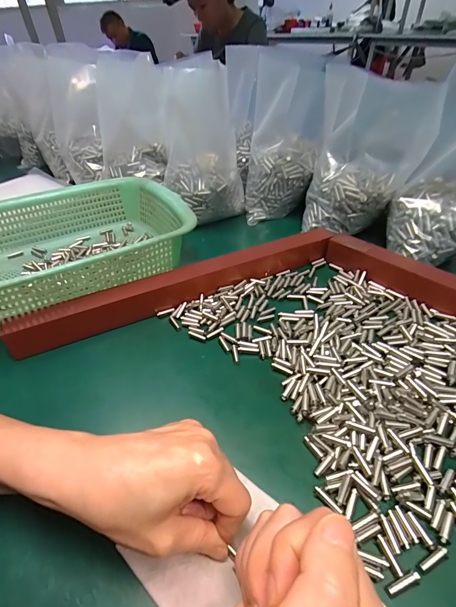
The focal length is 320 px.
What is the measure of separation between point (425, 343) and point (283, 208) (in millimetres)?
306

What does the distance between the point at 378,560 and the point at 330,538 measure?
0.119 metres

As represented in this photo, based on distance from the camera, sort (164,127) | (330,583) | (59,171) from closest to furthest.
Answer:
(330,583) < (164,127) < (59,171)

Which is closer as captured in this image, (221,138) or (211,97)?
(211,97)

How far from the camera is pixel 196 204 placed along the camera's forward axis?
48.8cm

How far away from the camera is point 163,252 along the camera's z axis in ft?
1.246

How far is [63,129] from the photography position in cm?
65.6

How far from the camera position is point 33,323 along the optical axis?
30.7 centimetres

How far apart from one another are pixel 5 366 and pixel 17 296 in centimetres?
7.5

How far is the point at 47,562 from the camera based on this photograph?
0.202 meters

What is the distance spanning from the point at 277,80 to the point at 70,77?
38.3cm

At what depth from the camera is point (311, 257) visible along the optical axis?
43.9 cm

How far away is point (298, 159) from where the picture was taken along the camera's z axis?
19.50 inches

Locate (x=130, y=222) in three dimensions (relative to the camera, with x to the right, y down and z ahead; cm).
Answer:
(-15.9, -13.3, 51.2)

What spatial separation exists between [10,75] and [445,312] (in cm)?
84.9

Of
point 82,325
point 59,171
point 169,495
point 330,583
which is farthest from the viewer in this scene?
point 59,171

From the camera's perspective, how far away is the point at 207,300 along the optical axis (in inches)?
14.93

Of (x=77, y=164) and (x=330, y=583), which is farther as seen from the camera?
(x=77, y=164)

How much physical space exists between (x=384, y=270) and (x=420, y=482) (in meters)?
0.236

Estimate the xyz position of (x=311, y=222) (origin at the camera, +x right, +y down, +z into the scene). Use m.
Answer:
(0.123, -0.121, 0.477)

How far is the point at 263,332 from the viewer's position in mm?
342

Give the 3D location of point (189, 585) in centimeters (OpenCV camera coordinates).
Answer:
(-2.3, 16.8, 19.3)

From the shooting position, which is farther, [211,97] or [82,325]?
[211,97]
